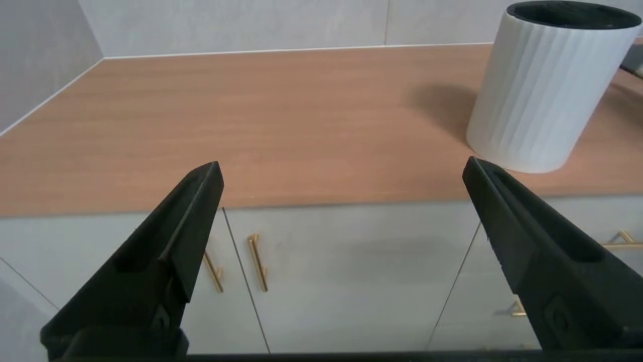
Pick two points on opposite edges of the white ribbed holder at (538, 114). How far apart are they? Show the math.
Actual size ≈ 19.5 cm
Edge pixels: (519, 170), (569, 28)
Apparent size = √((569 - 519)² + (170 - 28)²) = 151 px
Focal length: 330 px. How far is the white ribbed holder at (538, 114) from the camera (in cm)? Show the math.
Depth = focal length × actual size / apparent size = 330 × 19.5 / 151 = 42.6 cm
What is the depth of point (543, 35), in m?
0.38
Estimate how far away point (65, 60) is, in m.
0.76
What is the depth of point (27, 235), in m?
0.52
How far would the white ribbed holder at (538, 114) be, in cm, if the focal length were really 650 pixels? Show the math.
Depth = focal length × actual size / apparent size = 650 × 19.5 / 151 = 83.9 cm
